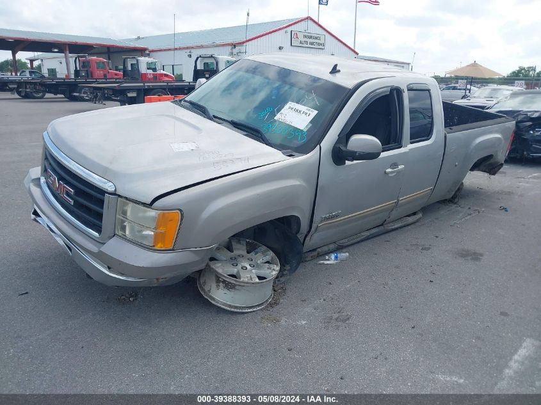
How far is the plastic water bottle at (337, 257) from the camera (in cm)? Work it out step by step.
Opposite edges: (326, 257), (348, 256)
True size ≈ 23.0 cm
Size in the image = sqrt((348 - 326)^2 + (257 - 256)^2) = 22 px
Focal length ≈ 420 px
Distance from the camera = focal length * true size / size in the image = 420 * 23.0 / 22 = 439.1 cm
